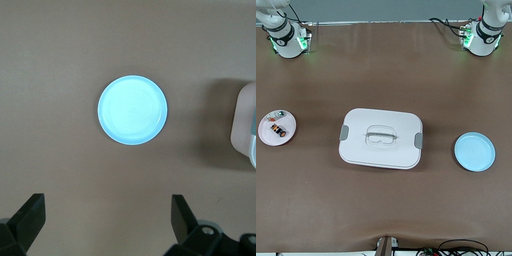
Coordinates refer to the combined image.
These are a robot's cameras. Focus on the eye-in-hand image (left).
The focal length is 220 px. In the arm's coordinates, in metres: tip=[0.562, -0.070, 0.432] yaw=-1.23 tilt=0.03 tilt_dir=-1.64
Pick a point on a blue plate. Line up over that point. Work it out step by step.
Blue plate: at (132, 110)
Going straight down, the gripper lands at: (112, 132)
Offset right in the image ~ 0.053 m
Offset up in the image ~ 0.060 m
Image right, in the arm's axes = (cos(yaw), sin(yaw)) = (cos(-1.23), sin(-1.23)) = (0.334, -0.942)
Image up, in the arm's axes = (-sin(yaw), cos(yaw)) = (0.942, 0.334)
Move = offset right * image right + offset up * image up = 0.053 * (0.334, -0.942) + 0.060 * (0.942, 0.334) = (0.074, -0.030) m
Target = tip + move = (0.562, -0.070) + (0.074, -0.030) = (0.636, -0.100) m
Length of the move = sqrt(0.074**2 + (-0.030)**2) = 0.080 m
Lined up to begin with (within 0.02 m)? 0.080 >= 0.02, so no
